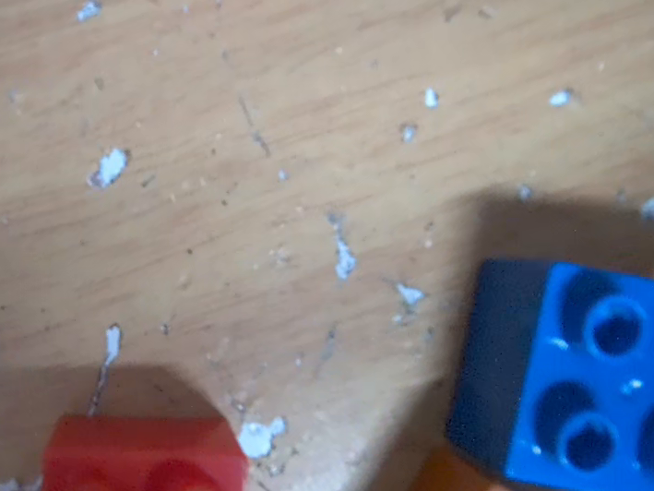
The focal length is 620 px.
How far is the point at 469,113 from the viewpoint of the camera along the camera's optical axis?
0.399 ft

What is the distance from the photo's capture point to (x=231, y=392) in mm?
110

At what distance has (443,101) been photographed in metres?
0.12

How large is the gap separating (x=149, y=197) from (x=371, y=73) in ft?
0.14

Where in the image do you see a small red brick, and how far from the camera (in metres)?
(142, 488), 0.088 metres

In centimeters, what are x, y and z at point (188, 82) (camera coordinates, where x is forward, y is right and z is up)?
(10.6, -2.4, 2.6)

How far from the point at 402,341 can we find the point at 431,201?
23mm

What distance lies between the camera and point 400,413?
12.0 centimetres

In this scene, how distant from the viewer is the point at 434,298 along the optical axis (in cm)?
12.1

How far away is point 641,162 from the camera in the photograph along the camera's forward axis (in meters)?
0.13

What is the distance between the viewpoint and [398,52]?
11.7 centimetres

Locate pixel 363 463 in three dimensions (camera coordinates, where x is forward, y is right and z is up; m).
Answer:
(0.118, 0.006, -0.037)

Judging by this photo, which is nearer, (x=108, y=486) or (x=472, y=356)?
(x=108, y=486)

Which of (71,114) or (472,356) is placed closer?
(71,114)

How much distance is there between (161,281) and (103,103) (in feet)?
0.10

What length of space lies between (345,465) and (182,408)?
31mm

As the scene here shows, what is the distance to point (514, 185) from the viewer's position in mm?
125
